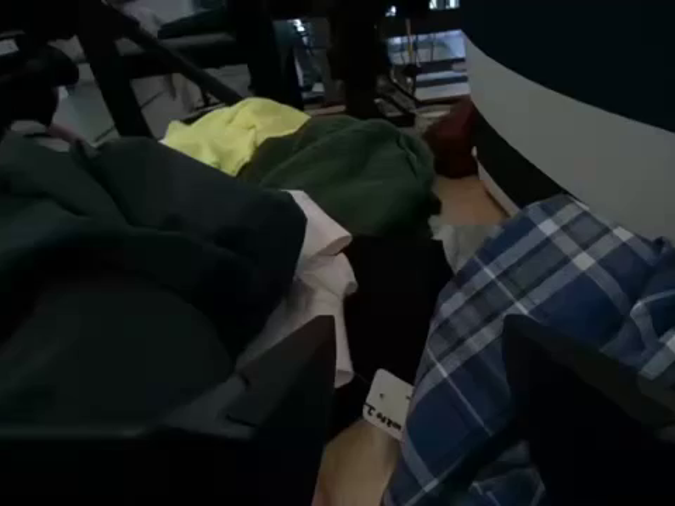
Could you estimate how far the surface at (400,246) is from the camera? 332 millimeters.
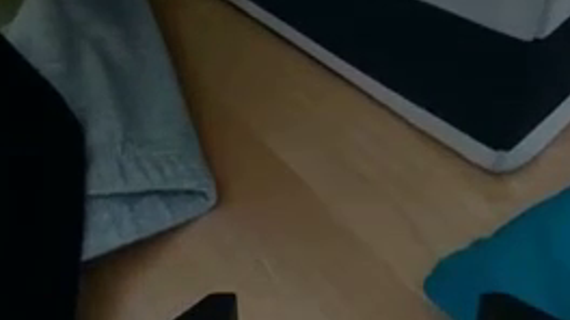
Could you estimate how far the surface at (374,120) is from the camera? 277 millimeters.
